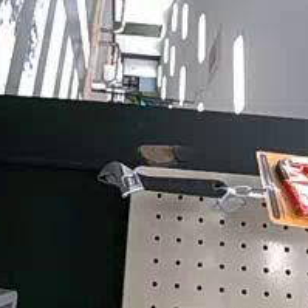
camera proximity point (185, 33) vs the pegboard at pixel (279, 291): pegboard at pixel (279, 291)
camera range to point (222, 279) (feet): 1.5
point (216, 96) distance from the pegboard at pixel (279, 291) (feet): 9.8
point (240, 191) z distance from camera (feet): 1.3
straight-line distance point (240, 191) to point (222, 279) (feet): 0.4
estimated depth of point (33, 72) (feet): 7.8
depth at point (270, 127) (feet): 1.8
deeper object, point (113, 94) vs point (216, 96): point (113, 94)
